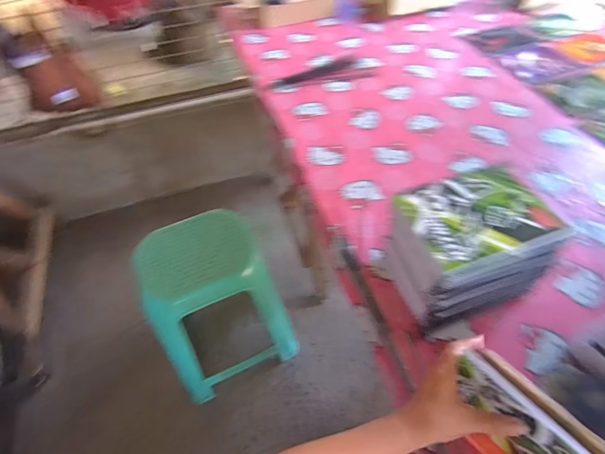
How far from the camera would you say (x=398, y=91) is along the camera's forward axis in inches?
39.62

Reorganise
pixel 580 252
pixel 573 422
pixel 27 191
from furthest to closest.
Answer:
pixel 27 191, pixel 580 252, pixel 573 422

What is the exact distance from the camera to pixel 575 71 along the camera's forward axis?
1025 millimetres

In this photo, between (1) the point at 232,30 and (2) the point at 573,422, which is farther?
(1) the point at 232,30

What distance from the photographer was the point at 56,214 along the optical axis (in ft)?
5.622

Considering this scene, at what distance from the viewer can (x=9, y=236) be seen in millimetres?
1578

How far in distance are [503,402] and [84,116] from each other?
73.10 inches

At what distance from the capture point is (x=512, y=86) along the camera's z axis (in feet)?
3.327

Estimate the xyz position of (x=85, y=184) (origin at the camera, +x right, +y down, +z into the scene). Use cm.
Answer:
(-104.7, -20.6, 174.7)

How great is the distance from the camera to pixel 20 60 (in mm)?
1245

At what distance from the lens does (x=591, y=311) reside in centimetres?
59.5

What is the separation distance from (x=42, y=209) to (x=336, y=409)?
1.545 meters

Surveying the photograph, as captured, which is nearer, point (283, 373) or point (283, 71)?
point (283, 71)

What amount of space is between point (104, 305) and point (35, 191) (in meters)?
0.588

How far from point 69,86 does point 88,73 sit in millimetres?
86

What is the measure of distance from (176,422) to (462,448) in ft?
3.632

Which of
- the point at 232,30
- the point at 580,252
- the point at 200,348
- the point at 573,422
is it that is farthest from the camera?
the point at 200,348

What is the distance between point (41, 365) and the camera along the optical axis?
1428 mm

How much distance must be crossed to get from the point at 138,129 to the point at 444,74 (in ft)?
4.647

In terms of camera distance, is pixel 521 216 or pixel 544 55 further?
pixel 544 55

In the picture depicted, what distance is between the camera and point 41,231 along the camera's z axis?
5.026ft

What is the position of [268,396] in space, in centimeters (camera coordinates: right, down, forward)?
(-12.4, 62.6, 133.4)

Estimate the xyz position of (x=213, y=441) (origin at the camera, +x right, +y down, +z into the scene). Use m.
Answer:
(-0.301, 0.723, 1.221)
